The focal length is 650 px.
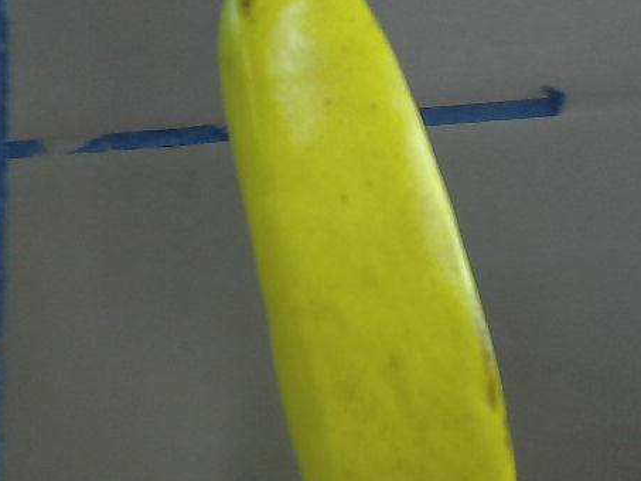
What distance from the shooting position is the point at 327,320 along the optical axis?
0.131 meters

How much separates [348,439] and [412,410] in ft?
0.045

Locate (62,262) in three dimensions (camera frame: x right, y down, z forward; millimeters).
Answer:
(-143, 12, 369)

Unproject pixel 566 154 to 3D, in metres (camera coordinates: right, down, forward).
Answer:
(0.123, -0.043, 0.323)

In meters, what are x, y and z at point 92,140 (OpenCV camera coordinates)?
(-0.129, -0.056, 0.379)

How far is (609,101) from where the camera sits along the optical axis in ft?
1.062

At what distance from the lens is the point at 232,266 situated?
0.349 meters

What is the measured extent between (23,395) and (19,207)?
10.6cm

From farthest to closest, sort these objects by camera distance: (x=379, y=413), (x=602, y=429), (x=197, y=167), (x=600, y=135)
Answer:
(x=197, y=167)
(x=600, y=135)
(x=602, y=429)
(x=379, y=413)

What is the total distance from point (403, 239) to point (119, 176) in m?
0.274

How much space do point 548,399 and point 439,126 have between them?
147 millimetres

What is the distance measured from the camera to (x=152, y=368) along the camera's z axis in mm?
348

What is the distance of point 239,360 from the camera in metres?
0.339

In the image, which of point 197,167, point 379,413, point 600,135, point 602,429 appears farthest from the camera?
point 197,167

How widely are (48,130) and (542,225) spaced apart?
28.0cm

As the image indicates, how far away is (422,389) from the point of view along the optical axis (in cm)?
12.7

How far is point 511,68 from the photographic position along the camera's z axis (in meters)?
0.337

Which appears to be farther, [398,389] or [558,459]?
[558,459]

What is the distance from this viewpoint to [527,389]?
0.307 meters

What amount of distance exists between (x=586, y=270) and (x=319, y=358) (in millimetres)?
222

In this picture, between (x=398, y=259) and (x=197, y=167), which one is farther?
(x=197, y=167)

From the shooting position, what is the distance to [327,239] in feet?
0.436

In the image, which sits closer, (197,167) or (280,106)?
(280,106)
